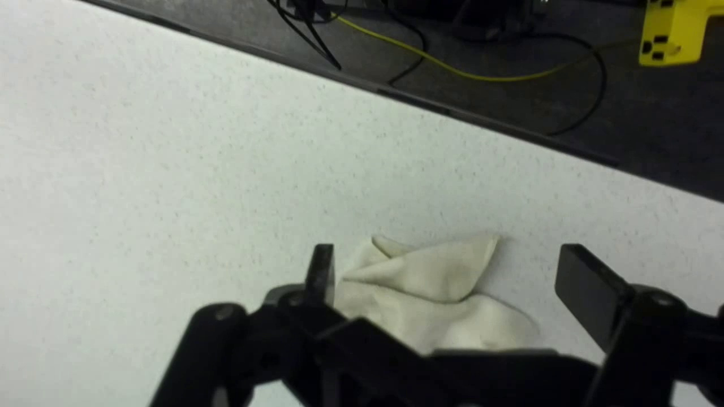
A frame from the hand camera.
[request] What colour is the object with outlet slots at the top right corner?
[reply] Yellow
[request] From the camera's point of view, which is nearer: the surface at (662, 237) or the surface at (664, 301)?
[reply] The surface at (664, 301).
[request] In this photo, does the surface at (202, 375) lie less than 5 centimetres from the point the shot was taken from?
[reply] No.
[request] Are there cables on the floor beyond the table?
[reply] Yes, several cables lie on the floor past the table's edge.
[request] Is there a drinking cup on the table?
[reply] No, there isn't
